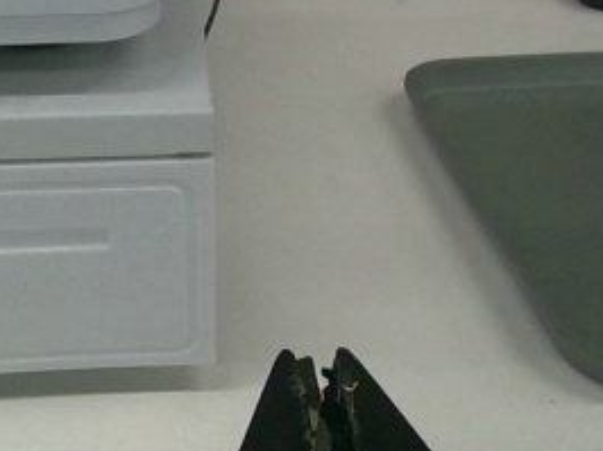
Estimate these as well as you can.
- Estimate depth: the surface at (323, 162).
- About 0.461 meters
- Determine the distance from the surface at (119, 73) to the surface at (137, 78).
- About 0.006 meters
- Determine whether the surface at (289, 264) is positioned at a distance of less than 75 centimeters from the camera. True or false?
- True
